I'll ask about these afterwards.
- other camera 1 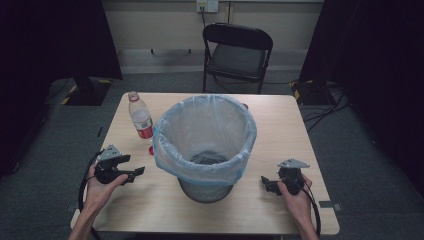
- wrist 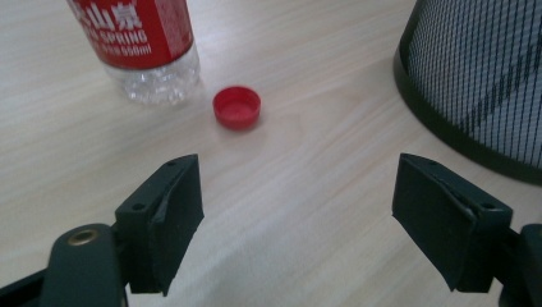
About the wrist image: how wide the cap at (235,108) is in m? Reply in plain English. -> About 0.032 m.
